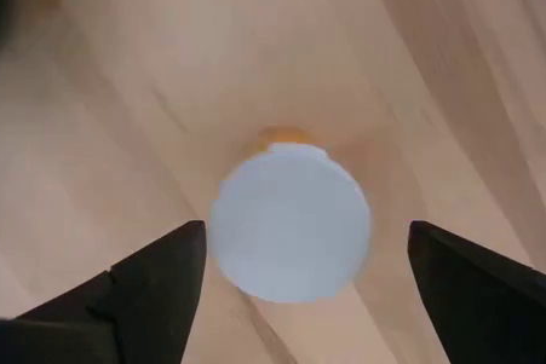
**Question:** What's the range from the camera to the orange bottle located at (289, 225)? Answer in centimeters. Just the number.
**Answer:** 10.8

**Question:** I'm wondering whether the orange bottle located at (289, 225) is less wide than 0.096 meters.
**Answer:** Yep.

